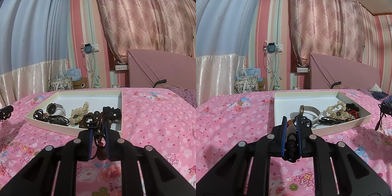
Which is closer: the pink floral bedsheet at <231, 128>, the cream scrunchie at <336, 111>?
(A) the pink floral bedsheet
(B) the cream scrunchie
A
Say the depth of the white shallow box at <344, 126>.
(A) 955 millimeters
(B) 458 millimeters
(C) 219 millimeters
C
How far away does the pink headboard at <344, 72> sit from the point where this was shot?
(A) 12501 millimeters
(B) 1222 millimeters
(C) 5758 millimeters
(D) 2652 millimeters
B
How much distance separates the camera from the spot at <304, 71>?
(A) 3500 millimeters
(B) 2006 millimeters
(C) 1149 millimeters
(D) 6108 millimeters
C
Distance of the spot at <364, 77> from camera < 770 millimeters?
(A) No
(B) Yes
A
